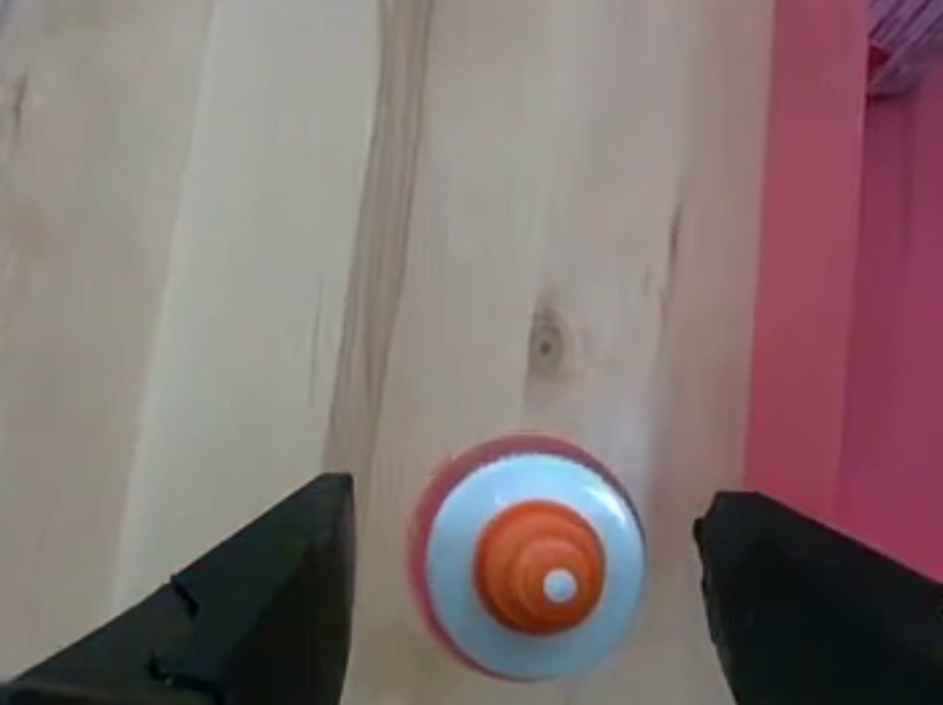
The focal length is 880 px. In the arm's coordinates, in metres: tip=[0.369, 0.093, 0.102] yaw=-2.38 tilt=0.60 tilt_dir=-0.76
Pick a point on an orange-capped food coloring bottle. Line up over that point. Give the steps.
Orange-capped food coloring bottle: pixel (530, 557)
Going straight down, the gripper lands at: (538, 518)
Offset right in the picture ≈ -0.001 m
Offset up in the picture ≈ -0.004 m
Picture right, in the arm's axes = (cos(yaw), sin(yaw)) = (cos(-2.38), sin(-2.38)) = (-0.724, -0.690)
Picture up, in the arm's axes = (-sin(yaw), cos(yaw)) = (0.690, -0.724)
Move = offset right × picture right + offset up × picture up = -0.001 × (-0.724, -0.690) + (-0.004) × (0.690, -0.724) = (-0.002, 0.004) m
Target = tip + move = (0.369, 0.093) + (-0.002, 0.004) = (0.367, 0.097) m
Length of the move = √((-0.002)² + 0.004²) = 0.004 m
Lined up already (within 0.02 m)? 0.004 < 0.02, so yes
